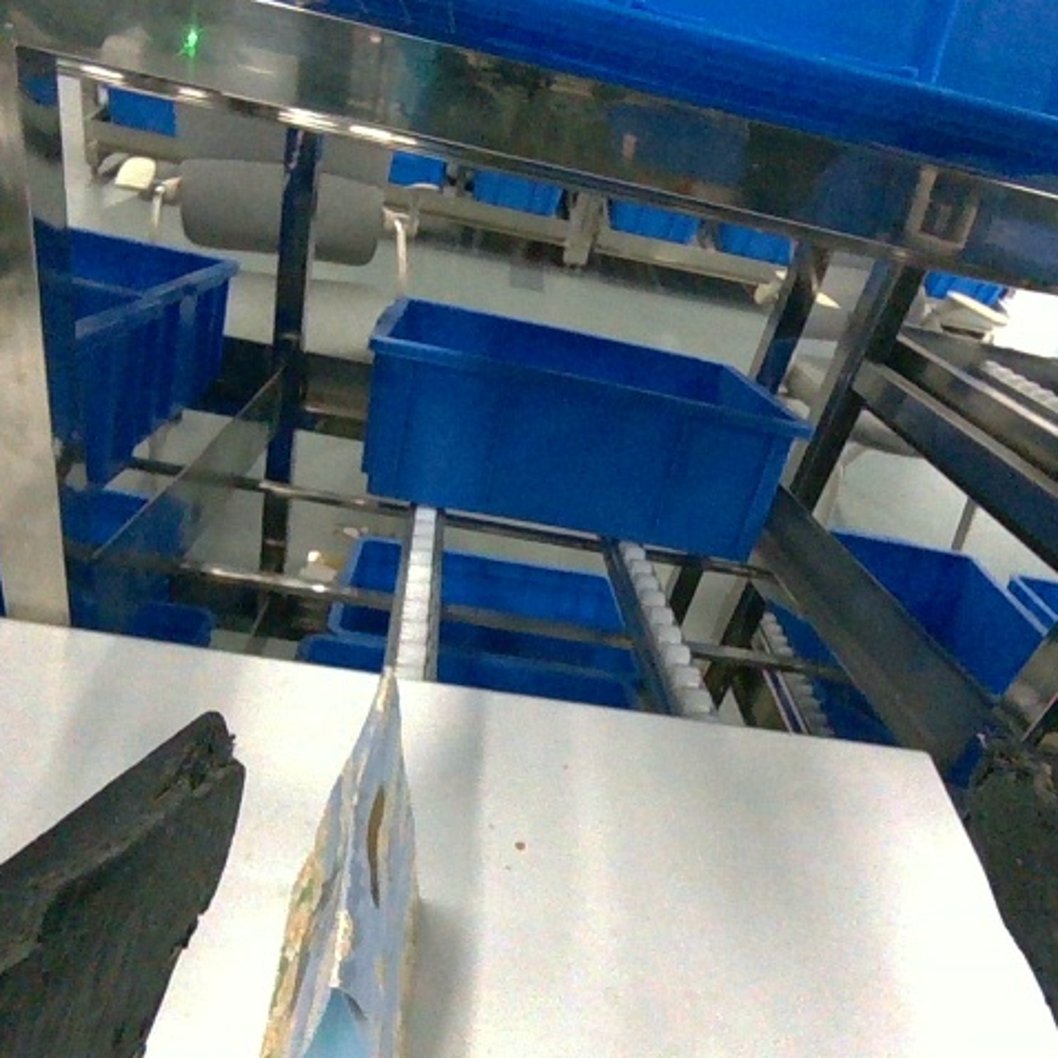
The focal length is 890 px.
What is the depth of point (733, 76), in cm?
36.7
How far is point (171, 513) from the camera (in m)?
0.77
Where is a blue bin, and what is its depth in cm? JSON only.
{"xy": [497, 415], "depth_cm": 91.7}
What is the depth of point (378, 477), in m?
0.95
